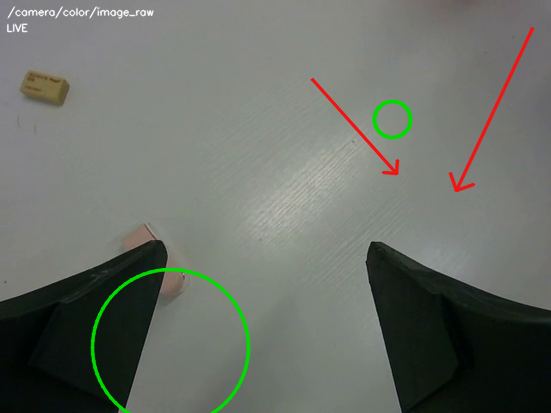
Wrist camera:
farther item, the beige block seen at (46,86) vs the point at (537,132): the point at (537,132)
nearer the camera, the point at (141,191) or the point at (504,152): the point at (141,191)
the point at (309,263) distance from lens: 308mm
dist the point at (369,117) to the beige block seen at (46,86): 307mm
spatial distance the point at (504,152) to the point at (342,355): 275mm
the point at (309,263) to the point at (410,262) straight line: 197mm
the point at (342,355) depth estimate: 296mm
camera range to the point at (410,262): 115mm
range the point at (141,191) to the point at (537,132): 422mm
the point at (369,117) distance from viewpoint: 345mm
